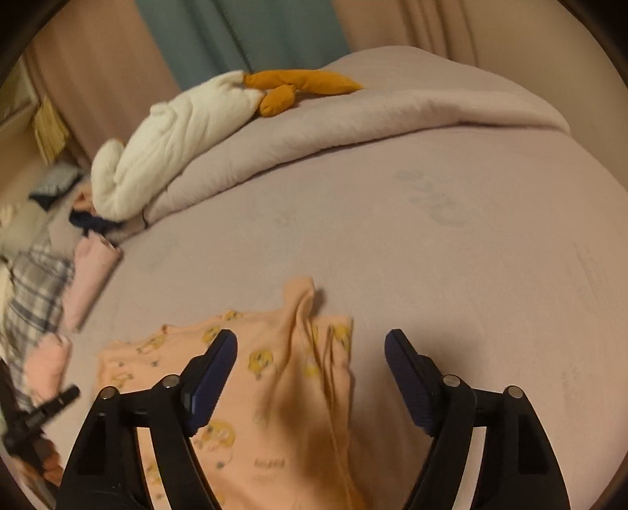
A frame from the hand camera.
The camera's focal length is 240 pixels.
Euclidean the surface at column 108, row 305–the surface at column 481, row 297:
65.3 cm
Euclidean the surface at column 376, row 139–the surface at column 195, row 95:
45.2 cm
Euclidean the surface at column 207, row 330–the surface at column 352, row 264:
17.2 cm
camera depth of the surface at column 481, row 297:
18.2 cm
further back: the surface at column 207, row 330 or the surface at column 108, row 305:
the surface at column 108, row 305
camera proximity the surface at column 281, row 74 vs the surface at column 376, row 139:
the surface at column 376, row 139
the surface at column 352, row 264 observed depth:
25.5 cm
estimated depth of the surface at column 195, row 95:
43.0 cm
